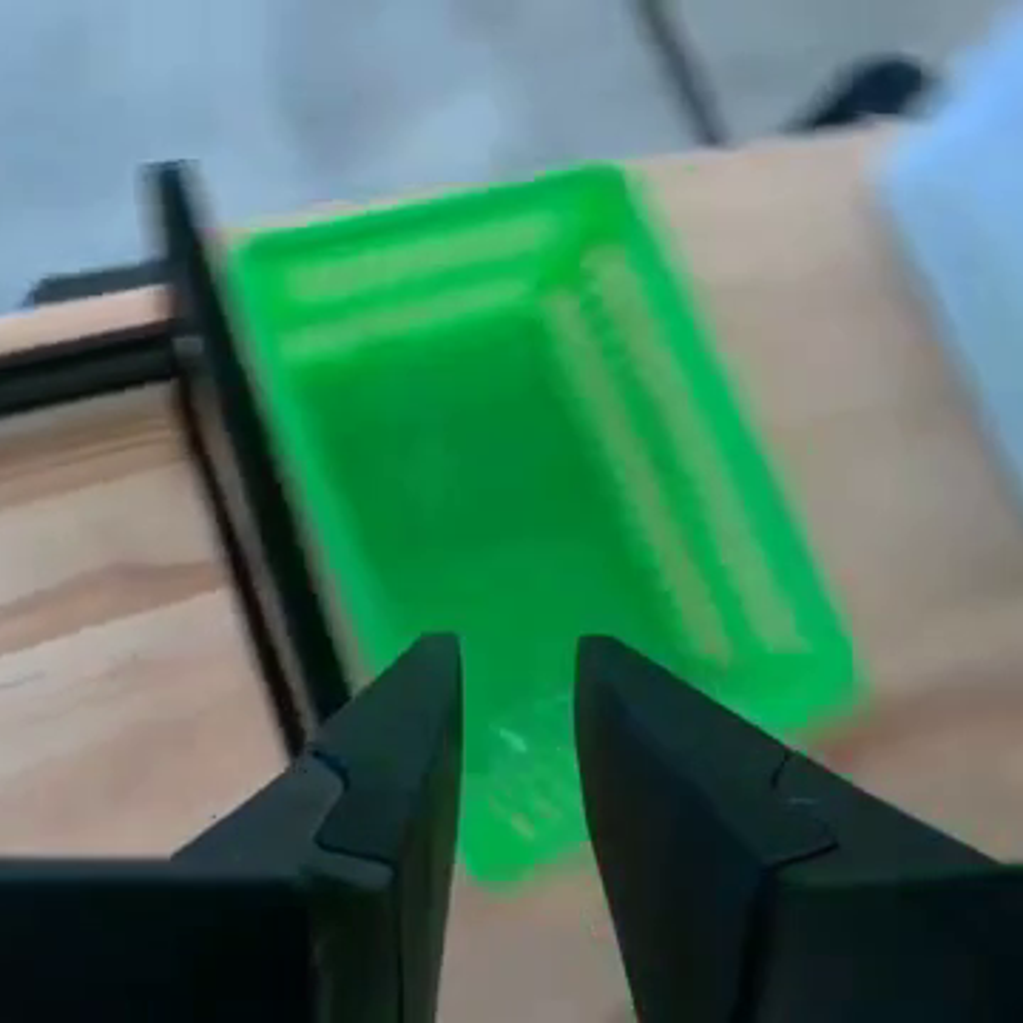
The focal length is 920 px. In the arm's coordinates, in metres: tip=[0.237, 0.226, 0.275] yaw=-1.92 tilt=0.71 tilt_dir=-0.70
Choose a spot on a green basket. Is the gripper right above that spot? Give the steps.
Green basket: at (535, 495)
Going straight down, the gripper lands at: (278, 774)
Gap right in the image ≈ 0.059 m
Gap up in the image ≈ 0.078 m
Image right, in the arm's axes = (cos(yaw), sin(yaw)) = (cos(-1.92), sin(-1.92)) = (-0.342, -0.940)
Image up, in the arm's axes = (-sin(yaw), cos(yaw)) = (0.940, -0.342)
Move = gap right · image right + gap up · image up = 0.059 · (-0.342, -0.940) + 0.078 · (0.940, -0.342) = (0.053, -0.082) m
Target = tip + move = (0.237, 0.226) + (0.053, -0.082) = (0.290, 0.144) m
Distance to move = √(0.053² + (-0.082)²) = 0.098 m
Lined up (within 0.02 m)? 0.098 ≥ 0.02, so no
